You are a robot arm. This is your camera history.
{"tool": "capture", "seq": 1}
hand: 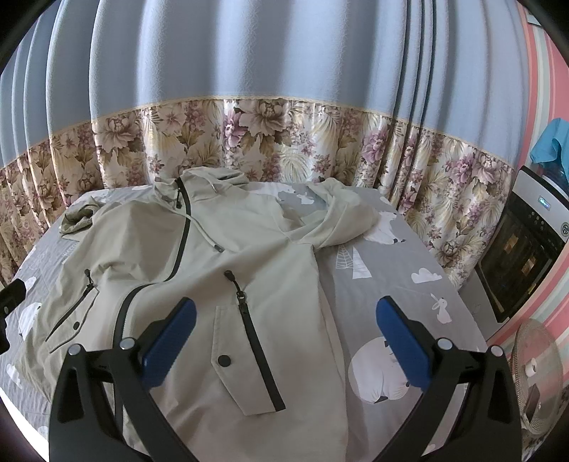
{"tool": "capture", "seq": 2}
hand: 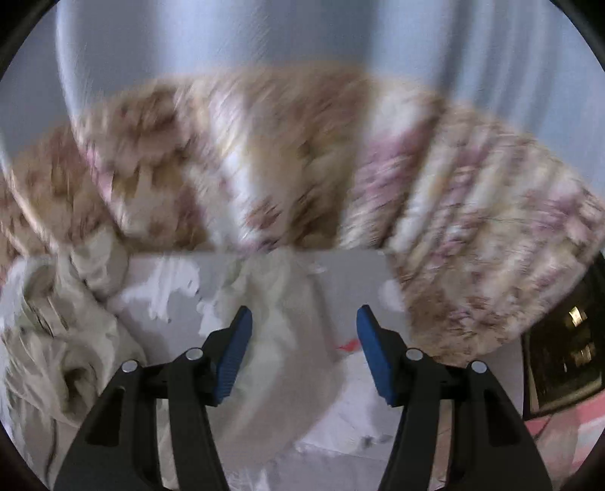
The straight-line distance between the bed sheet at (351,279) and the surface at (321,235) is 20 centimetres.
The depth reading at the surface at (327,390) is 22 centimetres.
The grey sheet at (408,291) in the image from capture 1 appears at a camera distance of 32 centimetres.
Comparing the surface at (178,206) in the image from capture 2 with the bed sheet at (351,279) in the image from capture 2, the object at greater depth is the surface at (178,206) in the image from capture 2.
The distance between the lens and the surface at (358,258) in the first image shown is 38 centimetres.
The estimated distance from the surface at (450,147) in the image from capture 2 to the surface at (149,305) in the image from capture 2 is 45 centimetres.
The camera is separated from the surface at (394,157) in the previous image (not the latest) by 61 centimetres.
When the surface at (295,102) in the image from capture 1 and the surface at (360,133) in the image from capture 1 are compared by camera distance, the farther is the surface at (360,133) in the image from capture 1.
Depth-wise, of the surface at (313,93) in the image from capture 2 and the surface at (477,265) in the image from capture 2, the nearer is the surface at (313,93) in the image from capture 2.
